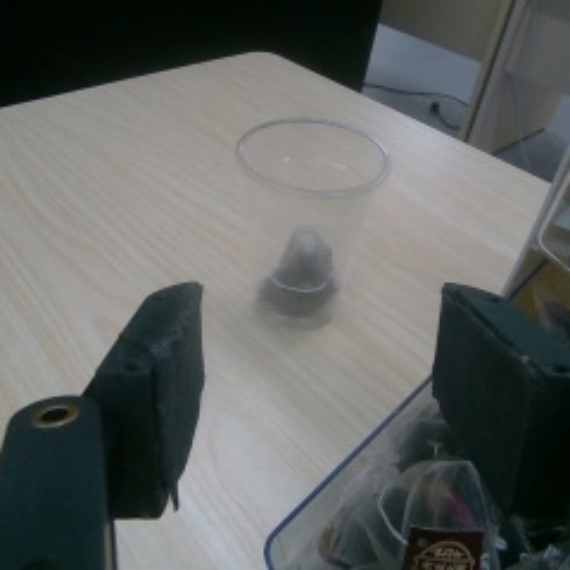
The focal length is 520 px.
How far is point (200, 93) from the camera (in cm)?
49.9
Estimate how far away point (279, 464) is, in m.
0.225
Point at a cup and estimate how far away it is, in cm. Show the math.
Pixel: (317, 165)
Edges: (313, 119), (313, 326)
Apparent size = 326 - 119 = 207 px
Actual size ≈ 10.8 cm
Distance = focal length · actual size / apparent size = 520 · 10.8 / 207 = 27.1 cm
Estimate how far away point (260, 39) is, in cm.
107.2
